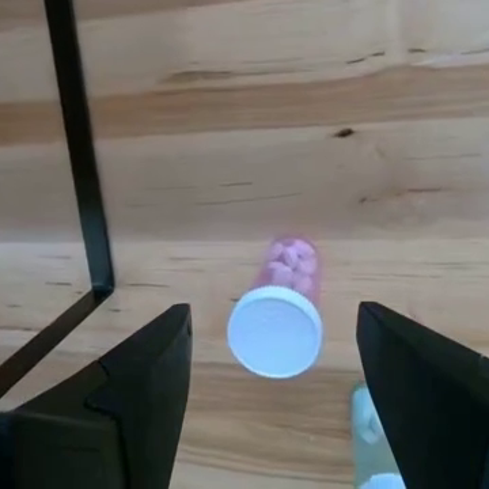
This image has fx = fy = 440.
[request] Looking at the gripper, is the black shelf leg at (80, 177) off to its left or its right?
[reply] left
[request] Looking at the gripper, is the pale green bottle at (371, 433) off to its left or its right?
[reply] right
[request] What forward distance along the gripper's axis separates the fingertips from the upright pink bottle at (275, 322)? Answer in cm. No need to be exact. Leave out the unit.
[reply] 1
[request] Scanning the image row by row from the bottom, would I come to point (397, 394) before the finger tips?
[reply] yes
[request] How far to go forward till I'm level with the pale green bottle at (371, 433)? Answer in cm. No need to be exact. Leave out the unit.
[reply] 4
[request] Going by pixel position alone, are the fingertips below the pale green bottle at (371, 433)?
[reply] no
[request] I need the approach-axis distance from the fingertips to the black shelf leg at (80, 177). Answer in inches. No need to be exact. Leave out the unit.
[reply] 4
